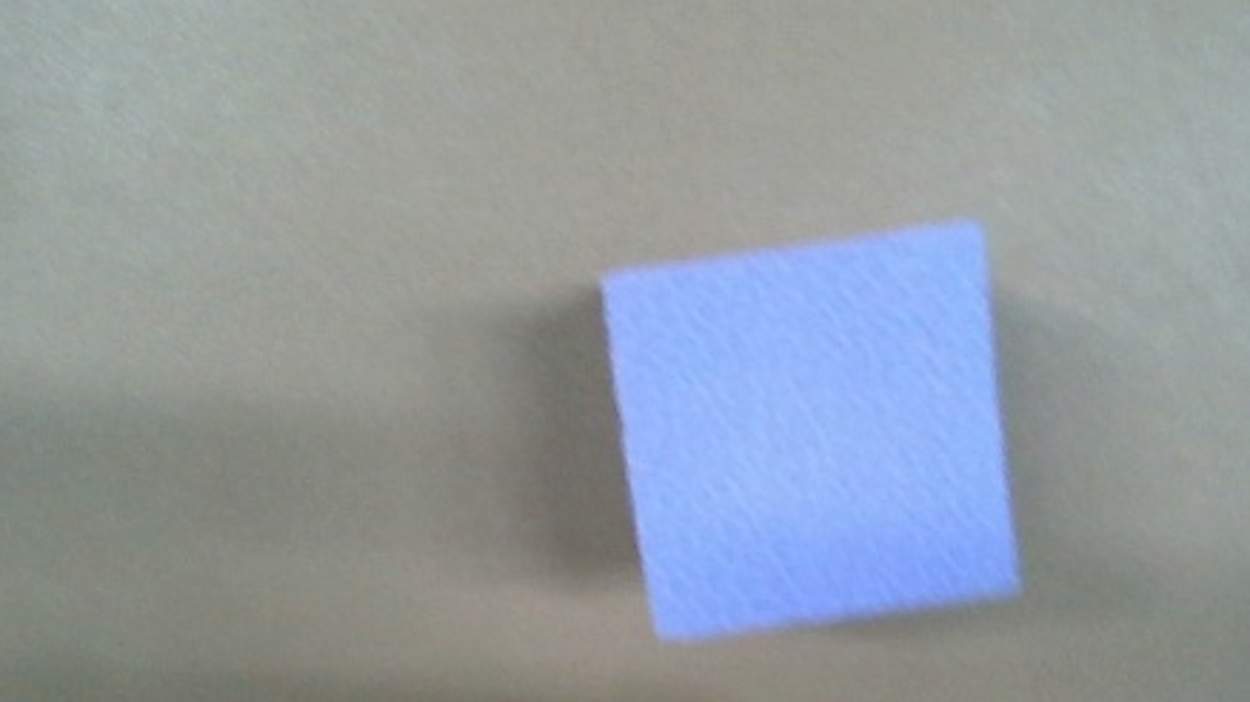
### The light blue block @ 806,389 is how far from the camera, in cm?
17.0cm.

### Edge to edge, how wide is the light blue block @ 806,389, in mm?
58mm.

